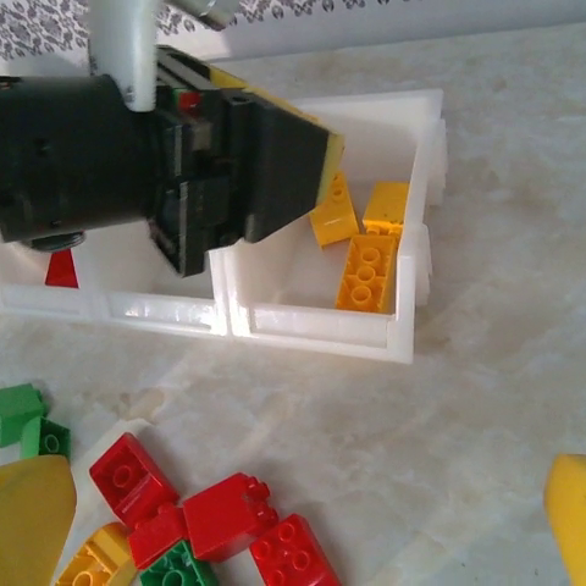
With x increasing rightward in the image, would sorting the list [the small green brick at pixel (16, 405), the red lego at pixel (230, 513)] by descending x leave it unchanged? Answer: No
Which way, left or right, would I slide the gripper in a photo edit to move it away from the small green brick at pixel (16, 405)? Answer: Right
